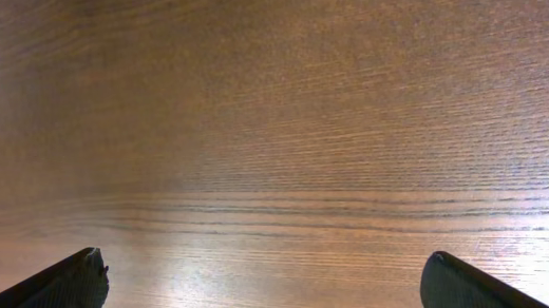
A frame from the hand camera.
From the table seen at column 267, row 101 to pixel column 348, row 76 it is 0.057 meters.
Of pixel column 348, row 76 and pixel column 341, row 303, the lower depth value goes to pixel column 348, row 76.
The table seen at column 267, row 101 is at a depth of 0.234 meters.
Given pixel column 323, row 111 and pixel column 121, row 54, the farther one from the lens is pixel column 121, row 54.
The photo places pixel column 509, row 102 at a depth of 0.188 meters.
